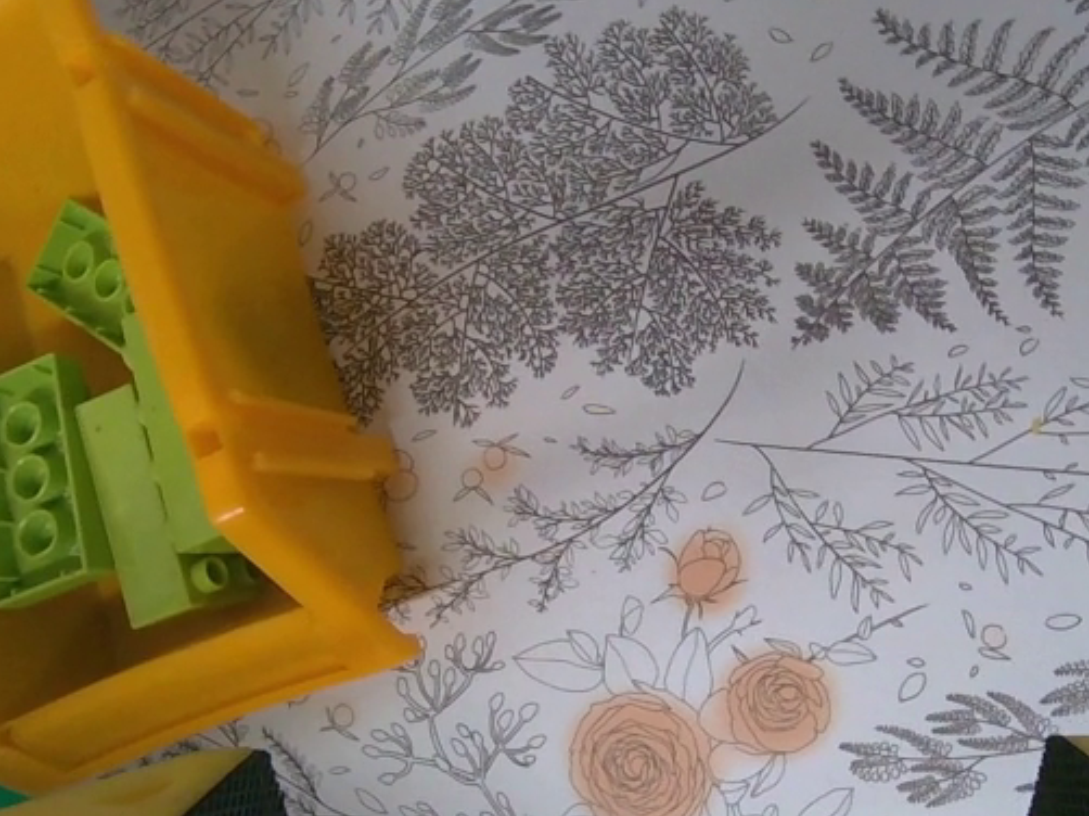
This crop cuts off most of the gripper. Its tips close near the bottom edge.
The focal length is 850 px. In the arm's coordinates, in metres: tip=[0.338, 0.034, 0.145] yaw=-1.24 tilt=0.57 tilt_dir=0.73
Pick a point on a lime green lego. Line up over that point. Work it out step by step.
Lime green lego: at (42, 530)
Going straight down, the gripper lands at: (775, 636)
Error right in the image ≈ -0.193 m
Error up in the image ≈ 0.030 m
Image right, in the arm's axes = (cos(yaw), sin(yaw)) = (cos(-1.24), sin(-1.24)) = (0.325, -0.946)
Image up, in the arm's axes = (-sin(yaw), cos(yaw)) = (0.946, 0.325)
Move = error right * image right + error up * image up = -0.193 * (0.325, -0.946) + 0.030 * (0.946, 0.325) = (-0.034, 0.192) m
New position = tip + move = (0.338, 0.034) + (-0.034, 0.192) = (0.304, 0.226) m
Distance to move = sqrt((-0.034)^2 + 0.192^2) = 0.195 m
Lined up already (within 0.02 m)? 0.195 >= 0.02, so no
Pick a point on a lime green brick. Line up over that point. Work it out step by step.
Lime green brick: at (74, 276)
Going straight down, the gripper lands at: (775, 636)
Error right in the image ≈ -0.198 m
Error up in the image ≈ 0.105 m
Image right, in the arm's axes = (cos(yaw), sin(yaw)) = (cos(-1.24), sin(-1.24)) = (0.325, -0.946)
Image up, in the arm's axes = (-sin(yaw), cos(yaw)) = (0.946, 0.325)
Move = error right * image right + error up * image up = -0.198 * (0.325, -0.946) + 0.105 * (0.946, 0.325) = (0.035, 0.221) m
New position = tip + move = (0.338, 0.034) + (0.035, 0.221) = (0.373, 0.255) m
Distance to move = sqrt(0.035^2 + 0.221^2) = 0.224 m
Lined up already (within 0.02 m)? 0.224 >= 0.02, so no
